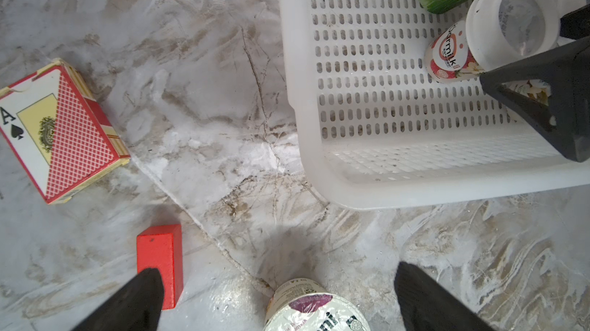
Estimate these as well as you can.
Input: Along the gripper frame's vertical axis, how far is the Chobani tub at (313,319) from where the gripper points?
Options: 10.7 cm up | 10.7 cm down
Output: 10.7 cm down
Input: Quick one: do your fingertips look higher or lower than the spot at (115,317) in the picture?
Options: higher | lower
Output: higher
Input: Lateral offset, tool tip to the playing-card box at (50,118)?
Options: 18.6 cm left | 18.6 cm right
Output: 18.6 cm left
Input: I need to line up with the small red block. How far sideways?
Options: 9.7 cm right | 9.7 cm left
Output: 9.7 cm left
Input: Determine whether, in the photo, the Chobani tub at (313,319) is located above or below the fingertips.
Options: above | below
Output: below
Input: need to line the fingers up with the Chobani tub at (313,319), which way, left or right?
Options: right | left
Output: right
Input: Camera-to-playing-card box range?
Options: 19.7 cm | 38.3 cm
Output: 19.7 cm
